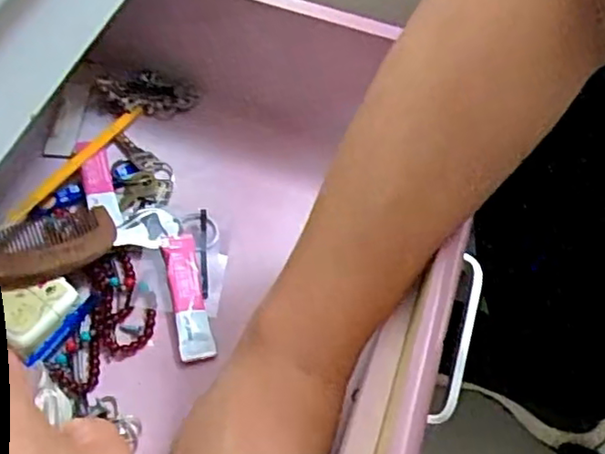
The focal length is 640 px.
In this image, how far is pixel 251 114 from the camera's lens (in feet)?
1.541

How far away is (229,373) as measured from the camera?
296 millimetres

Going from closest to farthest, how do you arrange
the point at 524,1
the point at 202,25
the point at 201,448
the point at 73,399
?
1. the point at 524,1
2. the point at 201,448
3. the point at 73,399
4. the point at 202,25

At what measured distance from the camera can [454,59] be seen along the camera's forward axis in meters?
0.255

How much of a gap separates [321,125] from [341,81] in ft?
0.133

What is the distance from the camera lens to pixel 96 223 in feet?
1.314

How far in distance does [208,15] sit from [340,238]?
0.218 meters

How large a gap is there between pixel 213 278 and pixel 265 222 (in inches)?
2.28

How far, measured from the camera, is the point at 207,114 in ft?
1.559

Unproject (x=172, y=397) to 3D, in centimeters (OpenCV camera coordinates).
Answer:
(-7.5, 9.8, 36.6)

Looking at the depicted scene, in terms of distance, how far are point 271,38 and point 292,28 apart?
0.017 metres

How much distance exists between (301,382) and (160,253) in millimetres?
153

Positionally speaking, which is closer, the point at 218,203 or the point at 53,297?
the point at 53,297

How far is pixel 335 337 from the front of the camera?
0.293 meters

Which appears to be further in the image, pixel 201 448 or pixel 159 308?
pixel 159 308

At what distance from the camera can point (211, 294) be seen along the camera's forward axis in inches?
15.67

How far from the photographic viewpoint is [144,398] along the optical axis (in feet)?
1.192

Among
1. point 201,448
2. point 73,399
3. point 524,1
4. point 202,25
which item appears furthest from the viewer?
point 202,25

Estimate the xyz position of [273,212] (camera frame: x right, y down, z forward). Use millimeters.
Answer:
(-20, -10, 441)

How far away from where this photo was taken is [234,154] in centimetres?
46.1

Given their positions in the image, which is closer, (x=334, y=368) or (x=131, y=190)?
(x=334, y=368)

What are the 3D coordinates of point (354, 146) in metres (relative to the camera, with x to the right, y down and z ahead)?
(0.023, -0.035, 0.275)

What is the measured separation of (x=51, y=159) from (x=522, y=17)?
335mm
